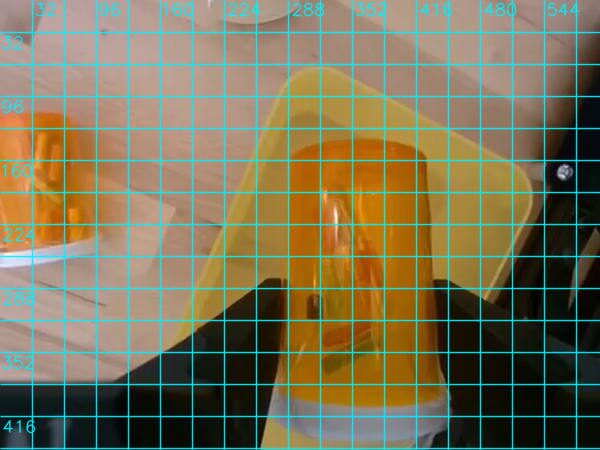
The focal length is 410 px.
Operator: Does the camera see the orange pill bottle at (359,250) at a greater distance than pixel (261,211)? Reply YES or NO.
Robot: NO
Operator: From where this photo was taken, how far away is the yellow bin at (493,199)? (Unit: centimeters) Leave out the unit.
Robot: 24.3
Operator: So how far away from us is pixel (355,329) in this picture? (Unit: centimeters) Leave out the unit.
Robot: 8.6
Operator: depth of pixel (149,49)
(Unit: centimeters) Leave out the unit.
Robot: 21.7
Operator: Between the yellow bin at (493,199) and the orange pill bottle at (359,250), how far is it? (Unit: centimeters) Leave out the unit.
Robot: 18.8
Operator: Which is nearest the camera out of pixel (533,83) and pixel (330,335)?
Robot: pixel (330,335)
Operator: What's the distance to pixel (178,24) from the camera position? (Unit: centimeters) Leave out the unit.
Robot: 21.6
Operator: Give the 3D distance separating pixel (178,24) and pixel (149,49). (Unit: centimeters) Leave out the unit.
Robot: 2.0
